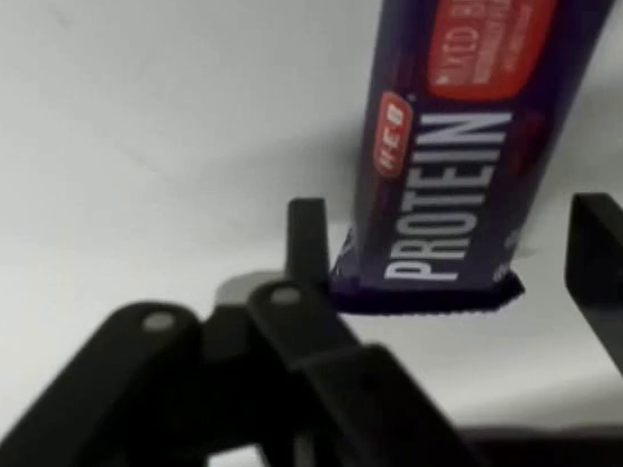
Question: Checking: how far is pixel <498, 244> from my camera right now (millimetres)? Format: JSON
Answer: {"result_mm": 173}

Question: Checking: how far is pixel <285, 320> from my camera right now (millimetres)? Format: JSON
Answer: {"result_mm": 115}

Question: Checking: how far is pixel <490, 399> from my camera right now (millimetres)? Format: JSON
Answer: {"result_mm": 281}

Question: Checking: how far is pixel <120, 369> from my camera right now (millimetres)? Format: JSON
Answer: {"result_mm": 106}

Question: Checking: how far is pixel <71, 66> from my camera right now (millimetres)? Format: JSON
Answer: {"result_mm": 147}

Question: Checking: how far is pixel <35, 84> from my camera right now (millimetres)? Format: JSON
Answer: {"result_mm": 149}

